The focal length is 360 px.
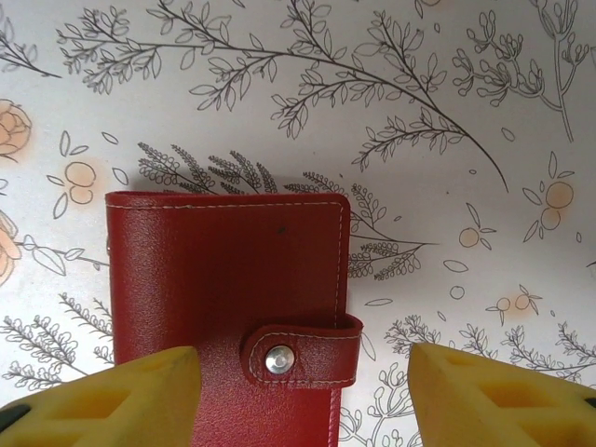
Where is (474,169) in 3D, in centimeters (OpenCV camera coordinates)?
(6.6, -2.1, 13.7)

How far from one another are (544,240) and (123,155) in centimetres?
16.2

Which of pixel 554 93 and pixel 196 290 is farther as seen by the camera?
pixel 554 93

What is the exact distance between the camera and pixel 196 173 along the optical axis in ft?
0.394

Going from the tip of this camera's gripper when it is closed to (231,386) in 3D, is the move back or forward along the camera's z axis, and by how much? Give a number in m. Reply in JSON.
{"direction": "forward", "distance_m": 0.021}

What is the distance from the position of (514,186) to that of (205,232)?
0.388ft

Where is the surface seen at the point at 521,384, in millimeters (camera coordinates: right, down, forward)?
(43, 31, 70)

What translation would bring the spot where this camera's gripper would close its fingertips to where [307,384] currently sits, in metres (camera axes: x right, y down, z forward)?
(0.001, 0.016, 0.022)

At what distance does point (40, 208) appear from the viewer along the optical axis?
0.114m

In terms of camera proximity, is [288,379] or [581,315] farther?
[581,315]

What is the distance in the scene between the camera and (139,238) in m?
0.102

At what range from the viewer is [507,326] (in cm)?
15.2

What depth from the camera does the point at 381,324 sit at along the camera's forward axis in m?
0.142

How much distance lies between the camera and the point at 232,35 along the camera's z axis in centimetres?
11.5

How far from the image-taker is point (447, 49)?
0.127 m

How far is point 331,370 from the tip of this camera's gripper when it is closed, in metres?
0.027

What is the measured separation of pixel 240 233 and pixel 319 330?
0.127 ft

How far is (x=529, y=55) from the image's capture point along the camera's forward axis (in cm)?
13.3

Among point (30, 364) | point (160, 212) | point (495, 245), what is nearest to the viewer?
point (160, 212)

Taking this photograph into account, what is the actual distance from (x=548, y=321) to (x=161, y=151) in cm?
17.0

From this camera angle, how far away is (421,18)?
124 millimetres

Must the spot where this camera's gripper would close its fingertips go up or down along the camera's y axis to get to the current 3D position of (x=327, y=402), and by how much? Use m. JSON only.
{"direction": "down", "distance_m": 0.025}

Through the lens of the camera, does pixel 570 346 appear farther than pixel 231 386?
Yes

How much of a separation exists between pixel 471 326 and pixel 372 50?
0.114m

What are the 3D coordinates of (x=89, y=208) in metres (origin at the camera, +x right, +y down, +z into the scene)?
(-0.068, -0.005, 0.116)

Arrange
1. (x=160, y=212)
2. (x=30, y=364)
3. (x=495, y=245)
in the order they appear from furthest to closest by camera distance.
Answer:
1. (x=495, y=245)
2. (x=30, y=364)
3. (x=160, y=212)

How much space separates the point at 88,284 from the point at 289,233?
7.0 centimetres
